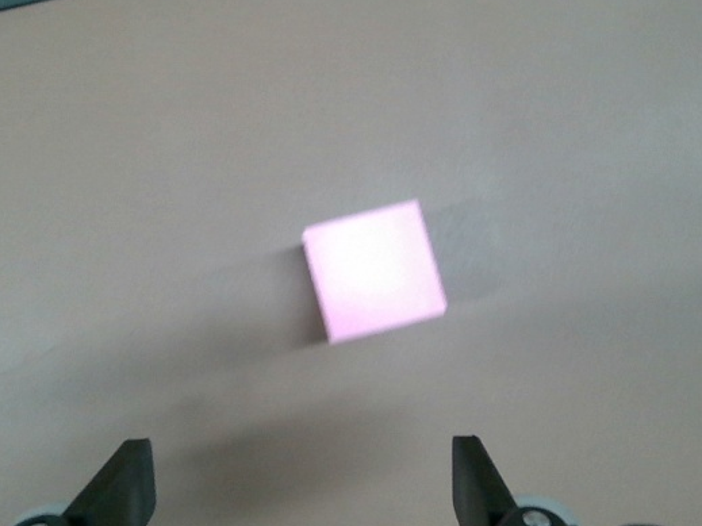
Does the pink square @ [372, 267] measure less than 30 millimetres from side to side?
No.
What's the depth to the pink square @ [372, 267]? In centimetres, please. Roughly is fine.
27
